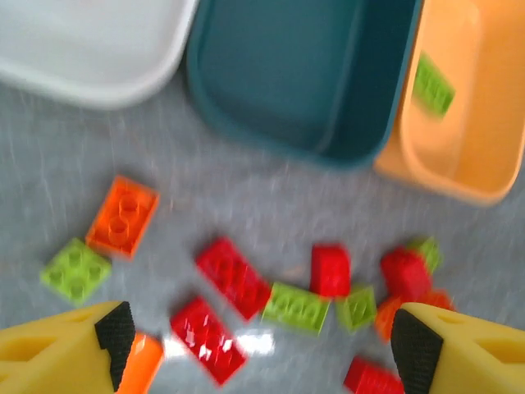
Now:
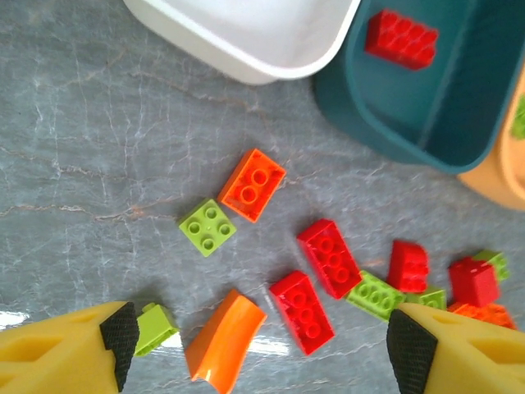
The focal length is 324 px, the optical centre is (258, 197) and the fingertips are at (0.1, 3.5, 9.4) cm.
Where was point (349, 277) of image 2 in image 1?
[257, 294]
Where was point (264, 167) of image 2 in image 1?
[132, 193]
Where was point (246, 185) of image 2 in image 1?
[113, 217]
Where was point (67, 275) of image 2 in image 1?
out of view
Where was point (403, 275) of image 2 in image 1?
[323, 280]
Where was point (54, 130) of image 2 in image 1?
out of view
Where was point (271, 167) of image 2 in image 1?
[142, 192]
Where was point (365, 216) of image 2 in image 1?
[274, 224]
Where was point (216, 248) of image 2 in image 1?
[90, 290]
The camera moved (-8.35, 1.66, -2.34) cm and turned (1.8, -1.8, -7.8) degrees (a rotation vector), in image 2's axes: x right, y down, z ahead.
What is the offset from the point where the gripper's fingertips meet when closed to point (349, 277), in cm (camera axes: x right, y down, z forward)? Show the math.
Same point in image 1: (257, 294)
Lens distortion: small
With the camera's turn undone = (257, 294) rotated by (-1.8, 1.8, 7.8) degrees = (253, 305)
Parallax in x = 253 − 349 = -96 px
Pixels from centre = 253 − 258 = -5 px
Depth = (focal length × move right − pixels from centre × move ahead) ÷ parallax = (324 × (-8.35) − (-5) × (-2.34)) ÷ (-96) = (-2705.4 − 11.7) ÷ (-96) = -2717.1 ÷ (-96) = 28.3 cm
Right of the camera = (x − centre x) × depth ÷ focal length = (349 − 258) × 28.3 ÷ 324 = 7.9 cm
Down from the camera = (y − centre y) × depth ÷ focal length = (277 − 197) × 28.3 ÷ 324 = 7.0 cm
From the fingertips = (right, down, depth) − fingertips = (7.9, 7.0, 28.3) − (0.1, 3.5, 9.4) = (7.8, 3.5, 18.9) cm
Between the fingers? no
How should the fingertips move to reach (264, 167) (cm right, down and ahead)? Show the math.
Same point in image 1: (132, 193)
Lens distortion: small
With the camera's turn undone = (132, 193) rotated by (-1.8, 1.8, 7.8) degrees = (145, 187)
Parallax in x = 145 − 264 = -119 px
Pixels from centre = 145 − 258 = -113 px
Depth = (focal length × move right − pixels from centre × move ahead) ÷ parallax = (324 × (-8.35) − (-113) × (-2.34)) ÷ (-119) = (-2705.4 − 264.42) ÷ (-119) = -2969.82 ÷ (-119) = 25.0 cm
Right of the camera = (x − centre x) × depth ÷ focal length = (264 − 258) × 25.0 ÷ 324 = 0.5 cm
Down from the camera = (y − centre y) × depth ÷ focal length = (167 − 197) × 25.0 ÷ 324 = -2.3 cm
From the fingertips = (right, down, depth) − fingertips = (0.5, -2.3, 25.0) − (0.1, 3.5, 9.4) = (0.4, -5.8, 15.6) cm
Between the fingers? no
